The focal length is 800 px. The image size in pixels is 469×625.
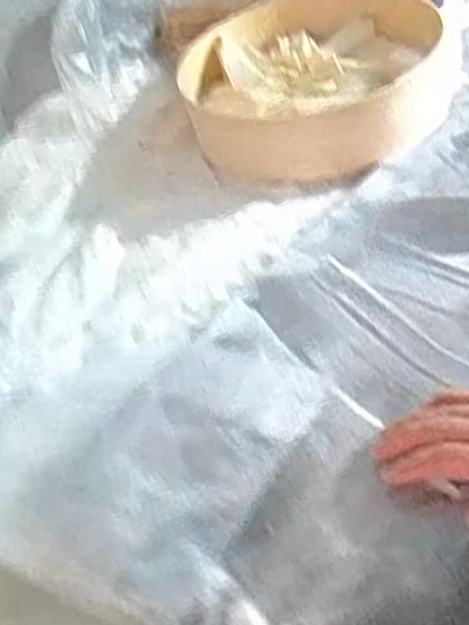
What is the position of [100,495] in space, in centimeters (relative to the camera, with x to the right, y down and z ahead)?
(-9.4, 13.2, 60.0)

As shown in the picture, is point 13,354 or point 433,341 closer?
point 433,341

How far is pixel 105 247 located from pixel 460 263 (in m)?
0.37

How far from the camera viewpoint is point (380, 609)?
1.593 ft

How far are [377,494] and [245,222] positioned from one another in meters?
0.37

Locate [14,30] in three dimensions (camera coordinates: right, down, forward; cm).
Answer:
(-24.2, -31.7, 94.1)

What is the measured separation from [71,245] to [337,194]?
11.08 inches

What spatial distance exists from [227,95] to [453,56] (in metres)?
0.37

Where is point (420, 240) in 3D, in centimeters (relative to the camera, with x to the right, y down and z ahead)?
(17.7, -6.8, 74.2)

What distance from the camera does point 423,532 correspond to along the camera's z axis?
0.52m

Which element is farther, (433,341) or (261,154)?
(261,154)

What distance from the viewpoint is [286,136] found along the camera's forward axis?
0.83 meters

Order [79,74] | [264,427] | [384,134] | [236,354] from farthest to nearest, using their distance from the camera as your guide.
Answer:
[79,74]
[384,134]
[236,354]
[264,427]

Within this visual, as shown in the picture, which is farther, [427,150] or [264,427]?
[427,150]

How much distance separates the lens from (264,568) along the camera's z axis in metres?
0.53

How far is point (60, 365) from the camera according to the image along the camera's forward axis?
0.72m

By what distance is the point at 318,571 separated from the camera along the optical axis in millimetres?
518

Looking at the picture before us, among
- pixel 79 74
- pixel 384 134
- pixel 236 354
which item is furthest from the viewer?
pixel 79 74

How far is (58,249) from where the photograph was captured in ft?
2.84

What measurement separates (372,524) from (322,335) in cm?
18.8

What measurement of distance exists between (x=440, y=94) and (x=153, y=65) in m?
0.42

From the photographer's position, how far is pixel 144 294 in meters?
0.79

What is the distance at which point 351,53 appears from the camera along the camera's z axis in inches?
39.20
